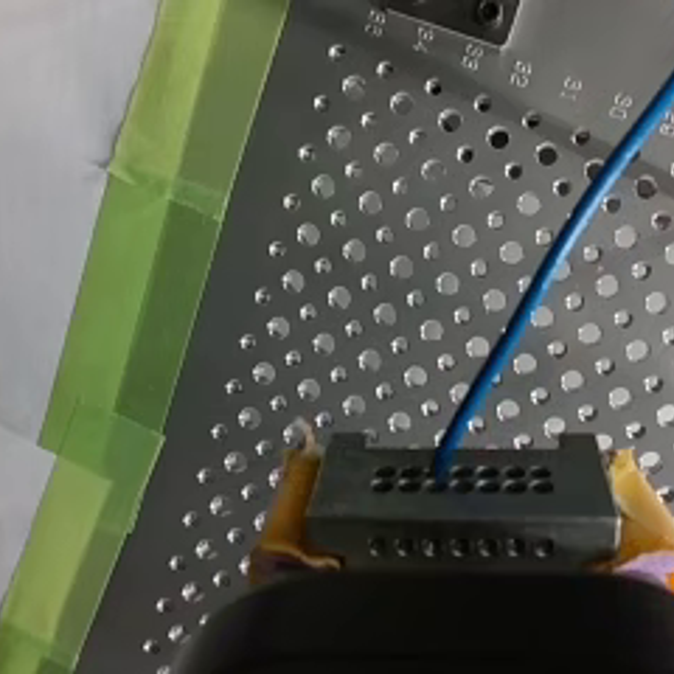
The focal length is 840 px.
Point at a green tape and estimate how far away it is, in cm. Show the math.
Pixel: (209, 57)
Edge pixels: (75, 318), (183, 350)
Span in the image = √((183 − 75)² + (350 − 318)²) = 113 px
Physical span ≈ 4.7 cm
Distance = focal length × physical span ÷ span in the image = 840 × 4.7 ÷ 113 = 34.9 cm
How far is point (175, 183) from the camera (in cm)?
34.3
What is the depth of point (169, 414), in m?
0.355
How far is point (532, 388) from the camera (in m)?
0.338
